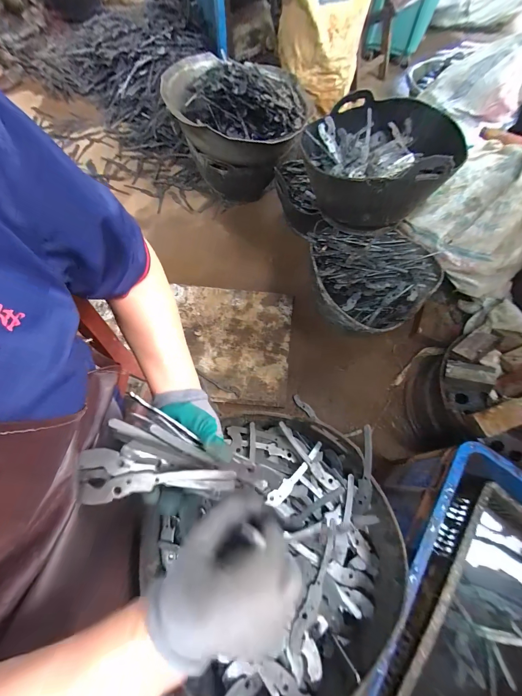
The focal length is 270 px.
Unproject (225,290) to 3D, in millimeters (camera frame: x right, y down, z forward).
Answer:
(-133, -216, 1008)

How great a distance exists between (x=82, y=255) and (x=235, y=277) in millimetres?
985

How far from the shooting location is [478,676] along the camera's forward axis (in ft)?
1.697

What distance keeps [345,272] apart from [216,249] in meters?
0.622

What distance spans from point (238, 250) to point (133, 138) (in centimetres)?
99.5

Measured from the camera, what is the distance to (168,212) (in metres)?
1.208

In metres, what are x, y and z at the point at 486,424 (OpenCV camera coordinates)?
(0.554, 0.189, 0.657)

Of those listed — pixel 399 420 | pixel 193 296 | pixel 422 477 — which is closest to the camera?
pixel 422 477

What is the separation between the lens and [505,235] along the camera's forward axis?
0.789 m

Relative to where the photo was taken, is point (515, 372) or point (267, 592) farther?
point (515, 372)

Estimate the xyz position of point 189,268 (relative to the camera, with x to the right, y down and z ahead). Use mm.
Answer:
(-315, -347, 1169)

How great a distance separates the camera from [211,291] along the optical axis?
3.267 feet

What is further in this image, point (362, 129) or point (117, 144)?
point (117, 144)

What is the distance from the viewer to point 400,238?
2.872 feet

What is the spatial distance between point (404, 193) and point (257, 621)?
3.098ft

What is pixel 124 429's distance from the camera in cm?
31.6

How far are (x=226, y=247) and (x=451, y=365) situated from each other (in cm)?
96.5

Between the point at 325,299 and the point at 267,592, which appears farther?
the point at 325,299

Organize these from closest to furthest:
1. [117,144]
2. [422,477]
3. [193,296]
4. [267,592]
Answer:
[267,592], [422,477], [193,296], [117,144]

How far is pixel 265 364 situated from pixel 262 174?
846 millimetres

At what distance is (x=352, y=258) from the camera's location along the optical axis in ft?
2.745

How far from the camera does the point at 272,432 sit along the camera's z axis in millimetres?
512

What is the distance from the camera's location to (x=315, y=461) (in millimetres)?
480
